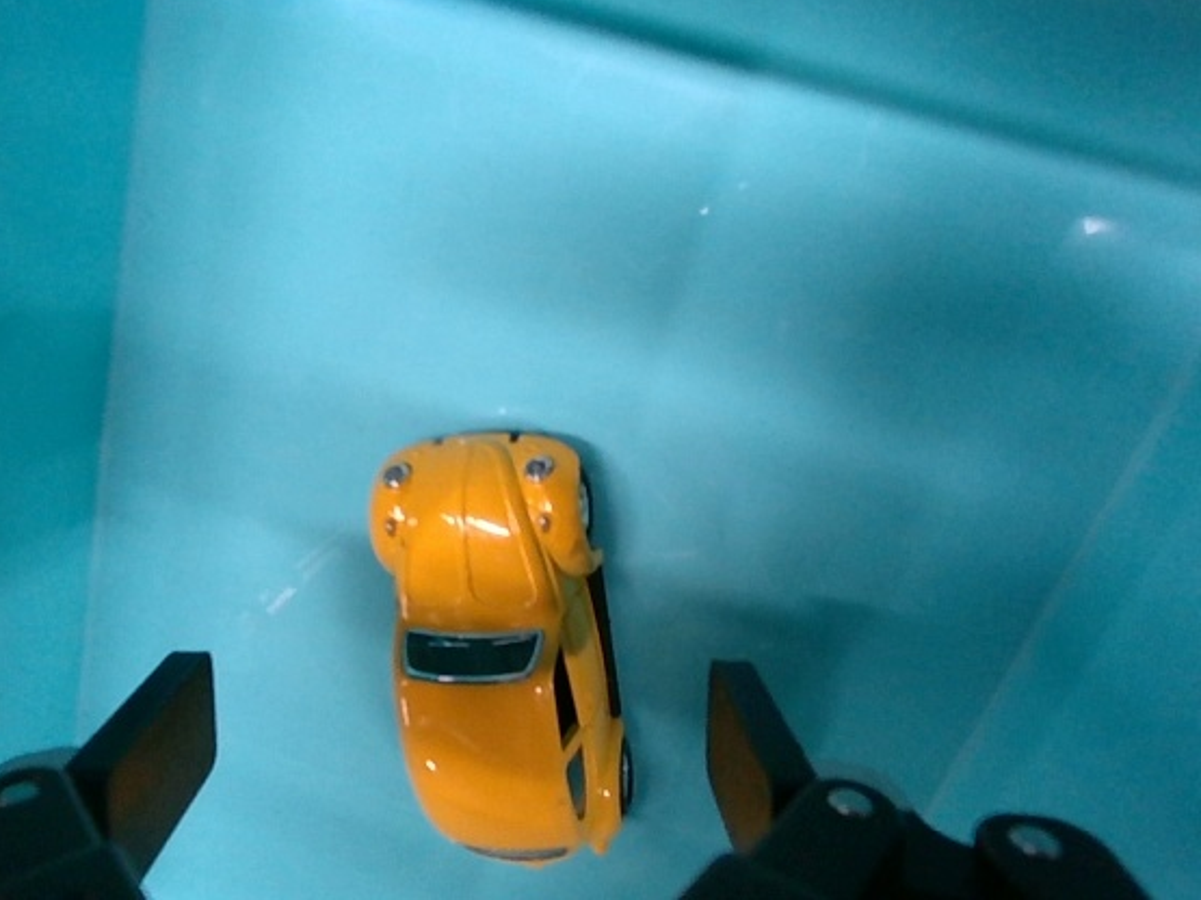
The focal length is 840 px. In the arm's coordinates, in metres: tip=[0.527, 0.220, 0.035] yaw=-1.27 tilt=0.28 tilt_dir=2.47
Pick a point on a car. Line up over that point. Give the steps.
Car: at (496, 643)
Going straight down, the gripper lands at: (466, 699)
Error right in the picture: about 0.005 m
Error up in the picture: about 0.010 m
Picture right, in the arm's axes = (cos(yaw), sin(yaw)) = (cos(-1.27), sin(-1.27)) = (0.296, -0.955)
Picture up, in the arm's axes = (-sin(yaw), cos(yaw)) = (0.955, 0.296)
Move = error right * picture right + error up * picture up = 0.005 * (0.296, -0.955) + 0.010 * (0.955, 0.296) = (0.011, -0.002) m
Goal = tip + move = (0.527, 0.220) + (0.011, -0.002) = (0.538, 0.218) m
Distance to move = sqrt(0.011^2 + (-0.002)^2) = 0.011 m
Already lined up (within 0.02 m)? 0.011 < 0.02, so yes
